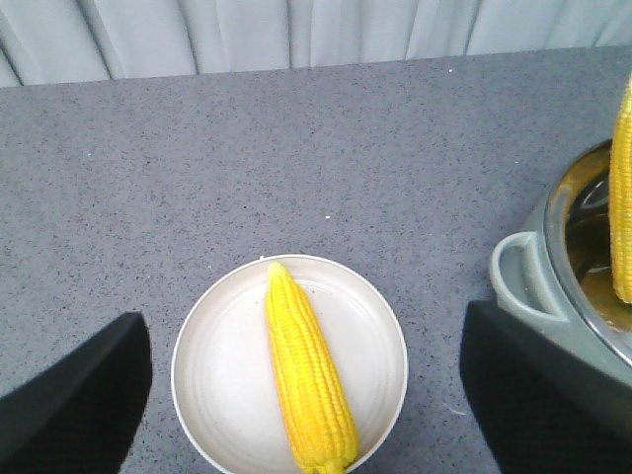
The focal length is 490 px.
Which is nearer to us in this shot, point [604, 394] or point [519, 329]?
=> Point [604, 394].
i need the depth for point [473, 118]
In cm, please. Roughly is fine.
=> Around 61 cm.
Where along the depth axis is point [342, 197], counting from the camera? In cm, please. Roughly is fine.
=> Around 54 cm.
